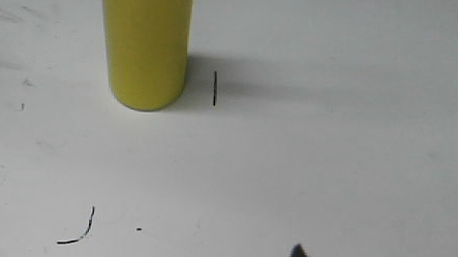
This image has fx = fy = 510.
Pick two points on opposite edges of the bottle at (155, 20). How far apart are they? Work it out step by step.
Physical size: about 5.7 cm
Edge pixels: (104, 20), (189, 20)
Apparent size = 189 - 104 = 85 px
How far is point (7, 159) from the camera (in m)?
0.382
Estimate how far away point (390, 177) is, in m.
0.384
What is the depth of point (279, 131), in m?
0.405
